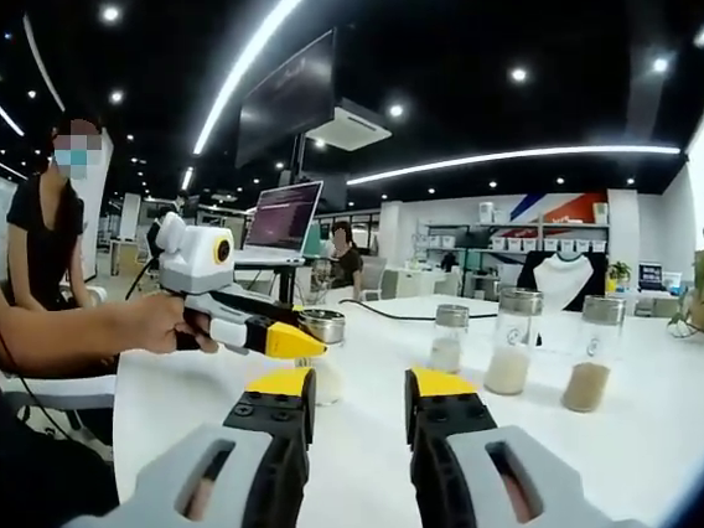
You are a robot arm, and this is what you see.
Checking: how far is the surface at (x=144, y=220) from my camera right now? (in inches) 181.8
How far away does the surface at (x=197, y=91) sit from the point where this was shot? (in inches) 97.9
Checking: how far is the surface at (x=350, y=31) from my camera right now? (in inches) 67.7
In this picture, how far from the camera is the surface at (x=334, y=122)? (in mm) 2867
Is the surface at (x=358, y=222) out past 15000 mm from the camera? No.
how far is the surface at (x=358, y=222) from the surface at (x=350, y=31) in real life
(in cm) 455.4
